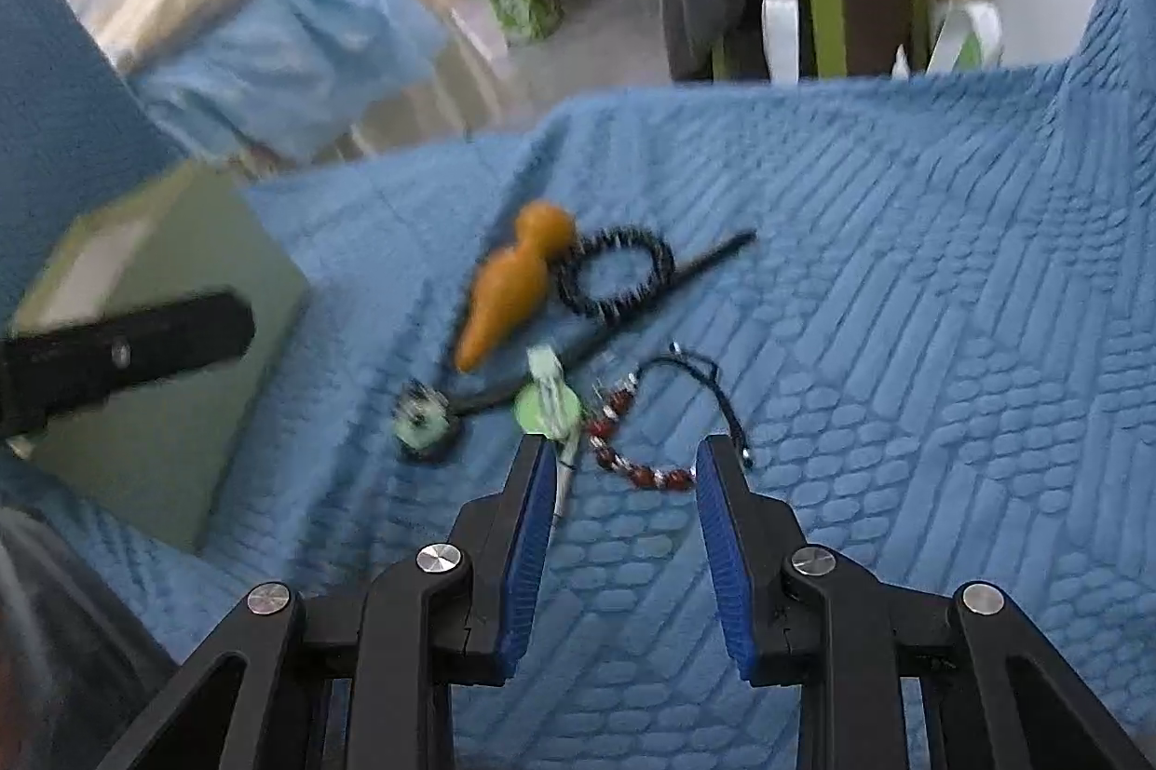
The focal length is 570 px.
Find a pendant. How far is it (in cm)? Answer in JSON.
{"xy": [425, 419], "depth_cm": 21.6}
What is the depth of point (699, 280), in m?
0.242
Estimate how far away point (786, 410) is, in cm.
19.8
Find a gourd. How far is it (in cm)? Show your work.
Pixel: (513, 289)
Edges: (465, 373), (553, 205)
Size in the image = sqrt((553 - 465)^2 + (373 - 205)^2) = 190 px
True size ≈ 8.4 cm
Depth = focal length * true size / size in the image = 570 * 8.4 / 190 = 25.2 cm
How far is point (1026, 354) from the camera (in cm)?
18.5
